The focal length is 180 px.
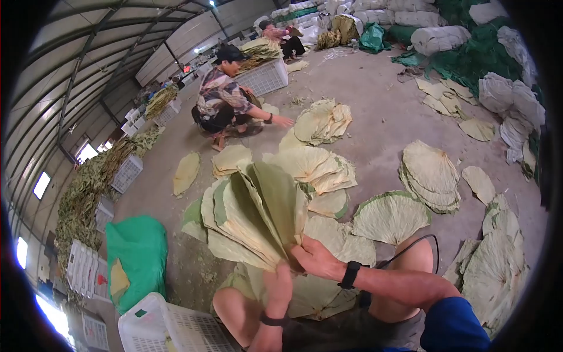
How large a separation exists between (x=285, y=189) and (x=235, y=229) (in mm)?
111

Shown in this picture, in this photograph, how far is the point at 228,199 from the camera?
32.3cm

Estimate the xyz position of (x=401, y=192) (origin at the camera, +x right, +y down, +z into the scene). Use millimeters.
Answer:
(609, 125, 732)

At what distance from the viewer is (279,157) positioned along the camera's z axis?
1160 mm

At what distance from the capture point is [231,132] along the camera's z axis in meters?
1.653

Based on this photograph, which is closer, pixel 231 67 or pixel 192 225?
pixel 192 225

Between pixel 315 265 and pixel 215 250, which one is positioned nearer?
pixel 215 250

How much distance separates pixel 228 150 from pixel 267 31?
1994 millimetres

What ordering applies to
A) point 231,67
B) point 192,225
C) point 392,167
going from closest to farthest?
point 192,225
point 392,167
point 231,67

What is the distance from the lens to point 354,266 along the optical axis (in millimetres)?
273

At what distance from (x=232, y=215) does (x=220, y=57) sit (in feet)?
4.187

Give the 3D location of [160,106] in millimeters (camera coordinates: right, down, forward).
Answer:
(-2696, -1378, 3323)

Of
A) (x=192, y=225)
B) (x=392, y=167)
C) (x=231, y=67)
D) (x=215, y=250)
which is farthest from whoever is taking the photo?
(x=231, y=67)

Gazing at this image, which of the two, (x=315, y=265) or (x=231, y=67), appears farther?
(x=231, y=67)

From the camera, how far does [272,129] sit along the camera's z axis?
1.474 meters

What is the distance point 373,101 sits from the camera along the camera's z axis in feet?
3.914

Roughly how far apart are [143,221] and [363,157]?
5.746 feet

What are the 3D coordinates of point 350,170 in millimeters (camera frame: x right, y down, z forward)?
(389, 17, 921)

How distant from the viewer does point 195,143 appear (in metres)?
2.038

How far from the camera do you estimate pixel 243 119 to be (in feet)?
4.846

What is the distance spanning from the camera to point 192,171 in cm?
167.5

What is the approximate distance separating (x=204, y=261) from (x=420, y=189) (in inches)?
52.13

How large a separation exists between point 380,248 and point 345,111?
99.5cm
